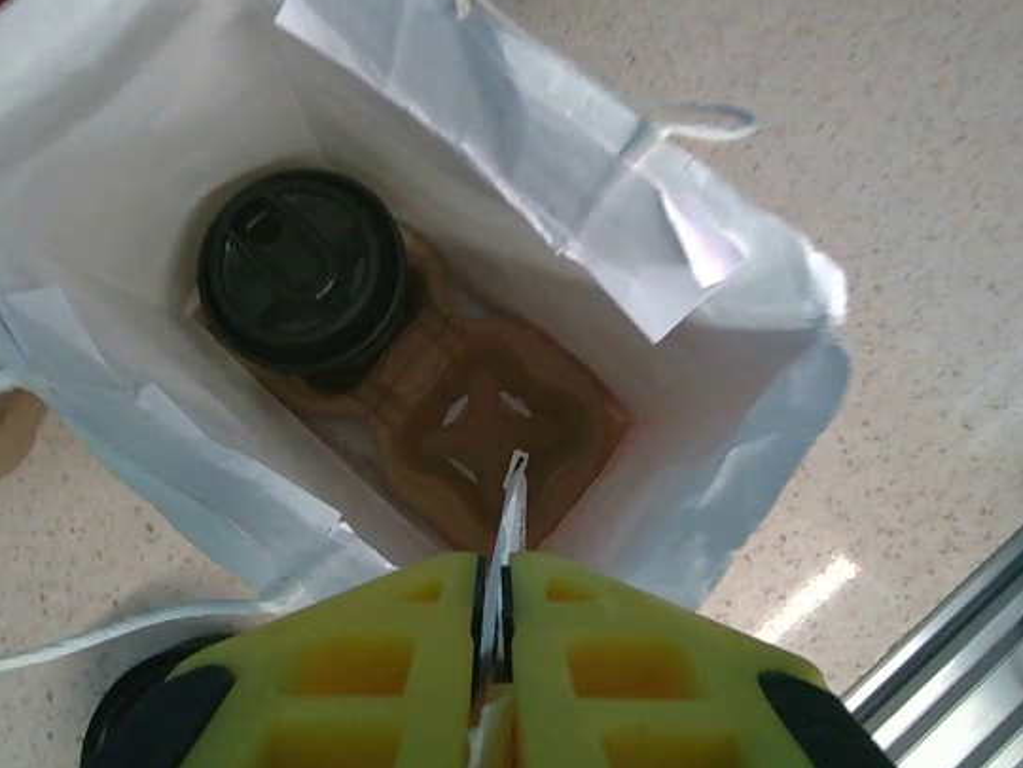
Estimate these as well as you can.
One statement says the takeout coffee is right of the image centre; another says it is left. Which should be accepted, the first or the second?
the second
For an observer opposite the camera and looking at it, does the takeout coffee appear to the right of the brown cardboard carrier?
yes
